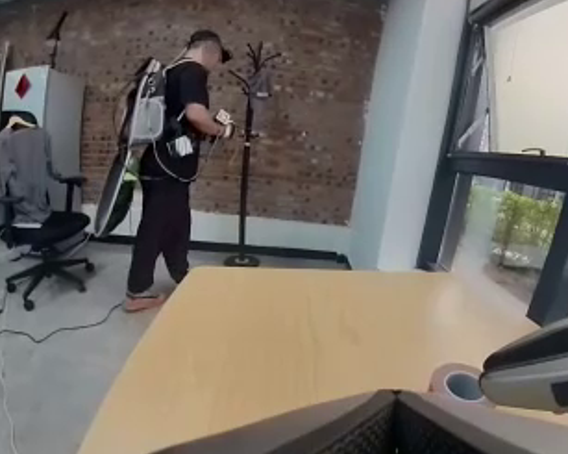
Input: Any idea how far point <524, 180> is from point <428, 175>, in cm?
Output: 64.0 cm.
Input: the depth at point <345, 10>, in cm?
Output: 216.8 cm.
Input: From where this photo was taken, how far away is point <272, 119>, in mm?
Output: 2462 mm.
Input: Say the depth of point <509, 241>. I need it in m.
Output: 0.976 m.
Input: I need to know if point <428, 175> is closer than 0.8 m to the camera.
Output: No.
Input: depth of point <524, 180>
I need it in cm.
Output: 75.5 cm.
